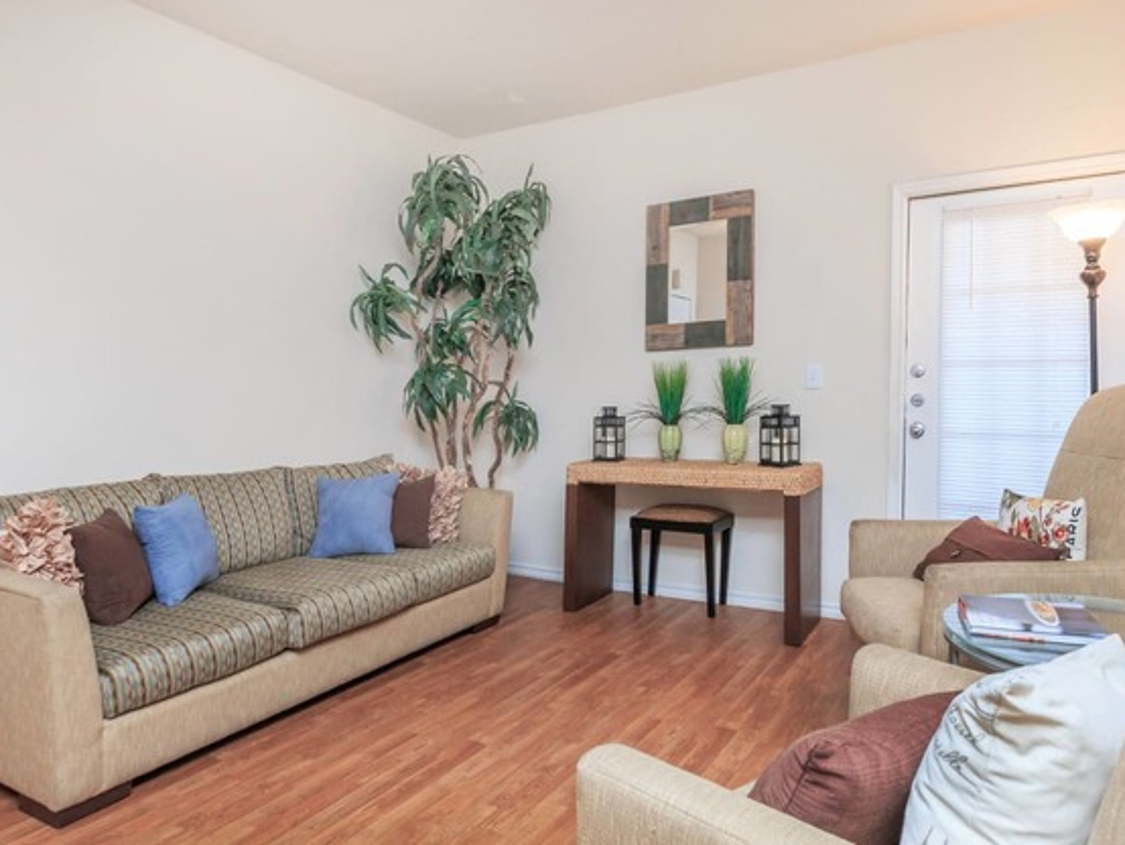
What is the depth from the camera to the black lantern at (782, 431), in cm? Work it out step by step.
Edge pixels: (779, 403), (779, 467)
Real size across the view ~ 30.3 cm
Apparent size = 467 - 403 = 64 px
Focal length ~ 790 px
Distance = focal length * real size / apparent size = 790 * 30.3 / 64 = 374.0 cm
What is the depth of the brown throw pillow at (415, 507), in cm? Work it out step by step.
Edge pixels: (415, 478), (409, 548)
Real size across the view ~ 31.6 cm
Apparent size = sqrt((415 - 409)**2 + (548 - 478)**2) = 70 px
Distance = focal length * real size / apparent size = 790 * 31.6 / 70 = 356.6 cm
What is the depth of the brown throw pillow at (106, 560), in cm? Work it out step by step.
Edge pixels: (99, 515), (127, 620)
Real size across the view ~ 33.9 cm
Apparent size = sqrt((127 - 99)**2 + (620 - 515)**2) = 109 px
Distance = focal length * real size / apparent size = 790 * 33.9 / 109 = 245.7 cm
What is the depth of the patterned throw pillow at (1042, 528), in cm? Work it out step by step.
Edge pixels: (997, 524), (1086, 524)
Real size across the view ~ 27.9 cm
Apparent size = 1086 - 997 = 89 px
Distance = focal length * real size / apparent size = 790 * 27.9 / 89 = 247.7 cm
